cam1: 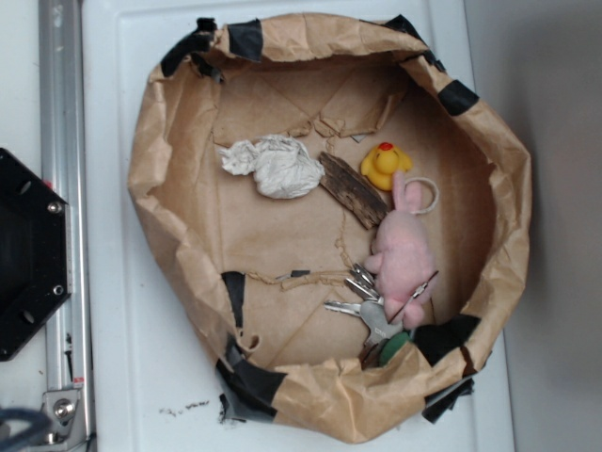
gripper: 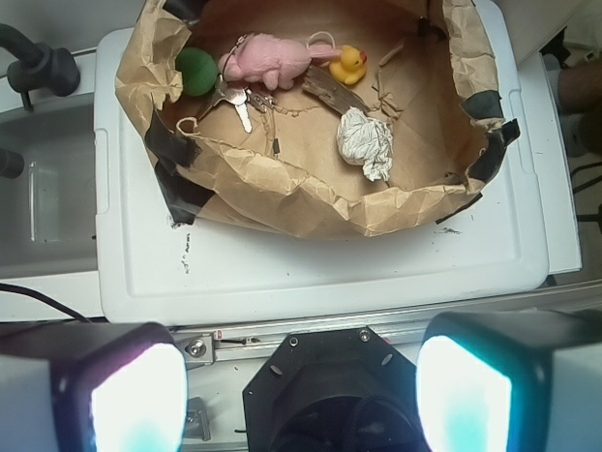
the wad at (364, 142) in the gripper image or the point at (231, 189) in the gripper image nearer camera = point at (231, 189) in the gripper image
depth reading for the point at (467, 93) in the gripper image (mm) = 199
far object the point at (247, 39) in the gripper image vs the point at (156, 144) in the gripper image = point at (247, 39) in the gripper image
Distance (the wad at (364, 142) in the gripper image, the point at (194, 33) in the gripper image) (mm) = 182
